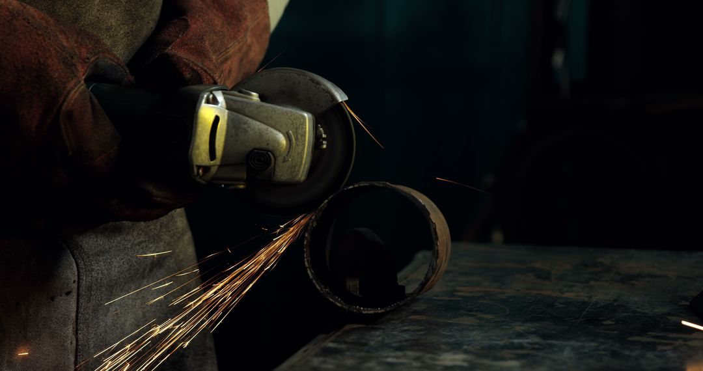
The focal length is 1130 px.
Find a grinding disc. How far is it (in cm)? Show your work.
Pixel: (322, 159)
Edge pixels: (305, 71), (305, 211)
Span in the image = 211 - 71 = 140 px
True span ≈ 12.8 cm
Depth = focal length · true span / span in the image = 1130 · 12.8 / 140 = 103.3 cm
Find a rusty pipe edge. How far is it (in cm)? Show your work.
Pixel: (325, 228)
Edge pixels: (306, 239), (450, 241)
Span in the image = √((450 - 306)² + (241 - 239)²) = 144 px
True span ≈ 13.5 cm
Depth = focal length · true span / span in the image = 1130 · 13.5 / 144 = 105.9 cm
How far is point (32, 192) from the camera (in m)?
0.90
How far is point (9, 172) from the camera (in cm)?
87.8
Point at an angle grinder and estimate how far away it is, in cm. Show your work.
Pixel: (245, 135)
Edge pixels: (104, 110), (353, 152)
Span in the image = √((353 - 104)² + (152 - 110)²) = 253 px
True span ≈ 21.0 cm
Depth = focal length · true span / span in the image = 1130 · 21.0 / 253 = 93.8 cm
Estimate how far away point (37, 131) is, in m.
0.88
